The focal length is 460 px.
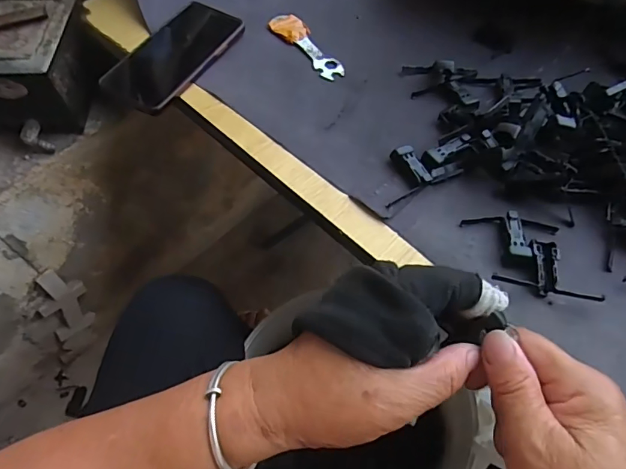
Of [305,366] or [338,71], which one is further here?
[338,71]

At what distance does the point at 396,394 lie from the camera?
0.702 feet

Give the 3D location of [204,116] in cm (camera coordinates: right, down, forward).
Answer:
(-11.0, -12.0, 46.5)

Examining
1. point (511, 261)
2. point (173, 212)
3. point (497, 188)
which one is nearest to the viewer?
point (511, 261)

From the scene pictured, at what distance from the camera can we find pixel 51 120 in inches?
21.14

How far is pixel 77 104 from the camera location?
556 mm

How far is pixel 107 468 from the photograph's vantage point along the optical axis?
0.227 meters

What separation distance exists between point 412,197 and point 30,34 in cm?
43.7

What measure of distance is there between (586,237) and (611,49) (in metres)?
0.292

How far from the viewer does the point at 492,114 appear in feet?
1.428

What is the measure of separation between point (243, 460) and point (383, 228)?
23.0cm

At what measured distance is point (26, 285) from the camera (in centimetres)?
64.6

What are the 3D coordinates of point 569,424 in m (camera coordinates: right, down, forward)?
(0.116, 0.086, 0.209)

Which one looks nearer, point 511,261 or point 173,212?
point 511,261

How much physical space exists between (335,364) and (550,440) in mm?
100

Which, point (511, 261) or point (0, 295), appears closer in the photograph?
point (511, 261)

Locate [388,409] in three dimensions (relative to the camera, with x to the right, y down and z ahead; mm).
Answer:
(35, 81, 212)

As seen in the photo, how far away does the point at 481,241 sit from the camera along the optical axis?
39.5cm

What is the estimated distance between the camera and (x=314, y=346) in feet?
0.730

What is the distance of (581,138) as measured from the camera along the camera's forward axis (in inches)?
16.63

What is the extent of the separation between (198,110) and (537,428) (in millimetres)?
400

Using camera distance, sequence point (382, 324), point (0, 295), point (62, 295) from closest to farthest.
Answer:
point (382, 324)
point (0, 295)
point (62, 295)

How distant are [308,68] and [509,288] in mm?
309
